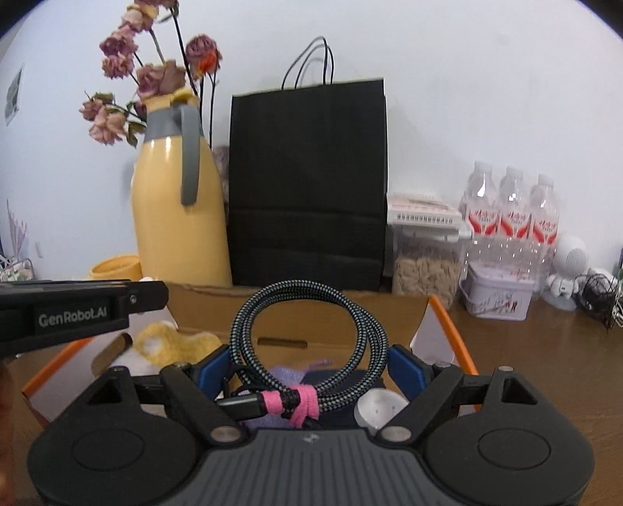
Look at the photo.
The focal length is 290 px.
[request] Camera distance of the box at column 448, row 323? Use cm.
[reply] Around 23.0 cm
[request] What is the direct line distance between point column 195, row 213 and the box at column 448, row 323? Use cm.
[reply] Around 31.3 cm
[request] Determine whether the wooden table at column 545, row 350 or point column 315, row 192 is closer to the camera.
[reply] The wooden table at column 545, row 350
